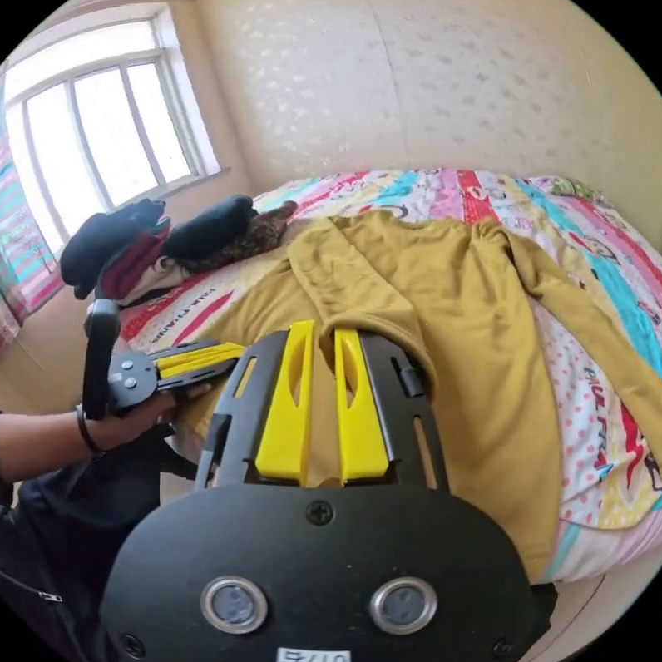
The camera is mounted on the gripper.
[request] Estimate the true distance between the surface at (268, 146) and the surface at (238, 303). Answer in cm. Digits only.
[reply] 186.5
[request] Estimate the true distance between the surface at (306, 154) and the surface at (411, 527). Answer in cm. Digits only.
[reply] 199.0
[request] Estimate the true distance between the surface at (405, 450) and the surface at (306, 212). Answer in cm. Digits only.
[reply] 84.1
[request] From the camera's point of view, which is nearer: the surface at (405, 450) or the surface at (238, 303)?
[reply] surface at (405, 450)
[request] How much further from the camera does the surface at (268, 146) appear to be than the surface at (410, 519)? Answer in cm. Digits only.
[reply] 146.8
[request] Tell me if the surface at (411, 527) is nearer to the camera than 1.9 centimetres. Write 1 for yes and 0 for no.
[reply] 0
